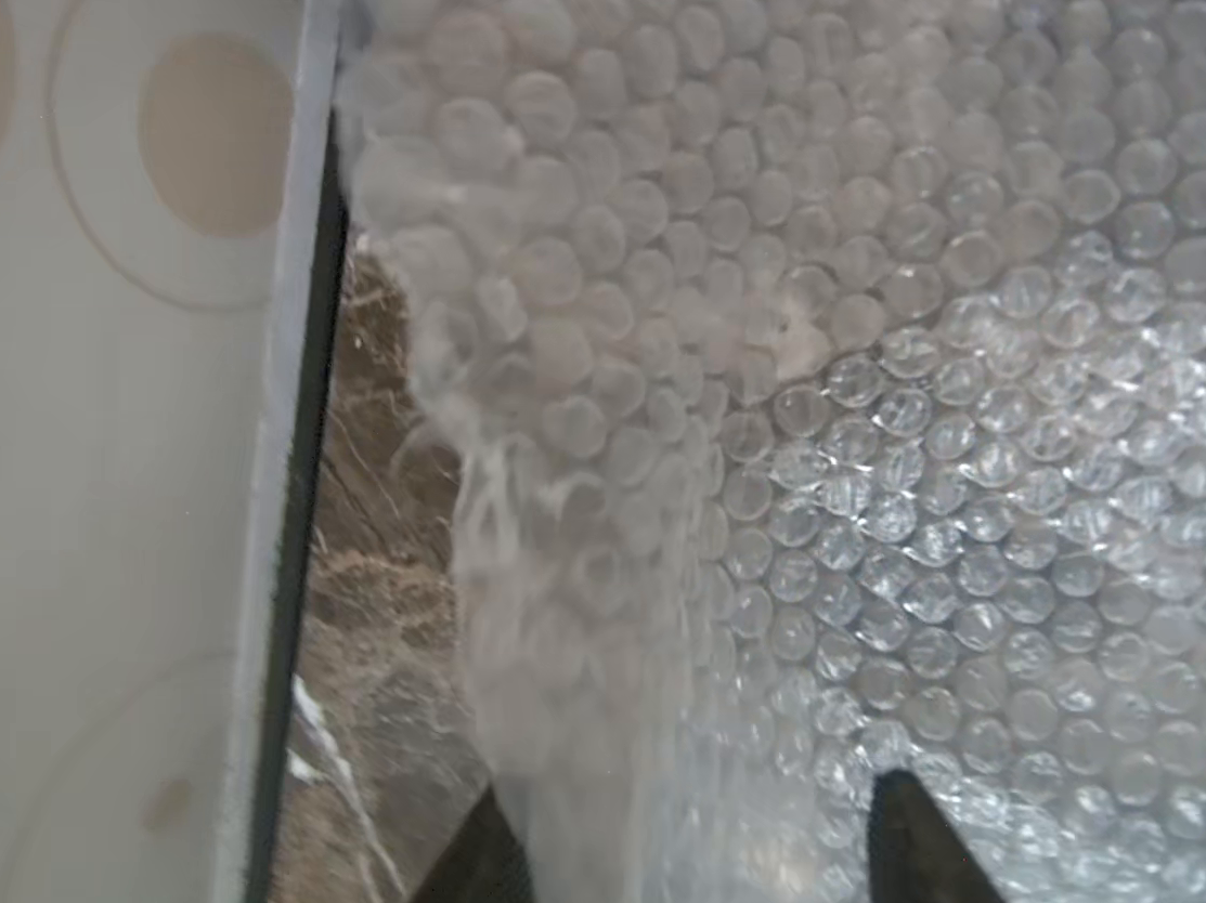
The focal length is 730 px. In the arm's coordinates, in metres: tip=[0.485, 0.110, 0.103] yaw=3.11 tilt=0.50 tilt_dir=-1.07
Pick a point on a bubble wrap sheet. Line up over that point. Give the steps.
Bubble wrap sheet: pixel (1052, 201)
Spot straight below the gripper: (796, 604)
Error right in the image ≈ 0.055 m
Error up in the image ≈ 0.087 m
Image right, in the arm's axes = (cos(yaw), sin(yaw)) = (cos(3.11), sin(3.11)) = (-1.000, 0.032)
Image up, in the arm's axes = (-sin(yaw), cos(yaw)) = (-0.032, -1.000)
Move = error right × image right + error up × image up = 0.055 × (-1.000, 0.032) + 0.087 × (-0.032, -1.000) = (-0.058, -0.085) m
New position = tip + move = (0.485, 0.110) + (-0.058, -0.085) = (0.427, 0.025) m
Length of the move = √((-0.058)² + (-0.085)²) = 0.103 m
Lined up before moving (within 0.02 m)? 0.103 ≥ 0.02, so no
